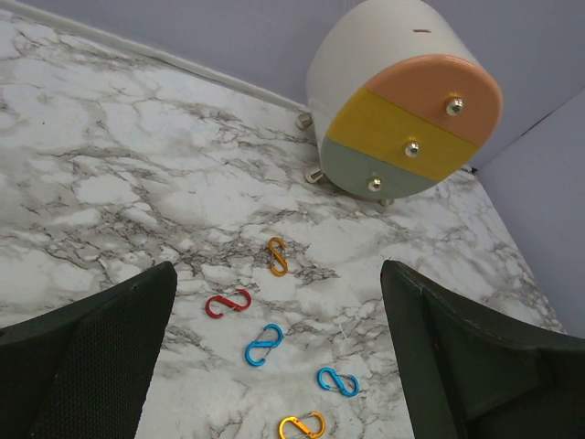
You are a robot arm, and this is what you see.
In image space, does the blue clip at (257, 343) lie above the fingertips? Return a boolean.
False
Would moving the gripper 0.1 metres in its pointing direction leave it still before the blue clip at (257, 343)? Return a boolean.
False
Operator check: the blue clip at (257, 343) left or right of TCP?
Left
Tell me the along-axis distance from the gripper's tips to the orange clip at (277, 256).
0.167 metres
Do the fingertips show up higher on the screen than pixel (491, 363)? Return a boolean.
True
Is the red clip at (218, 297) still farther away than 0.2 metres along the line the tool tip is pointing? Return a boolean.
False
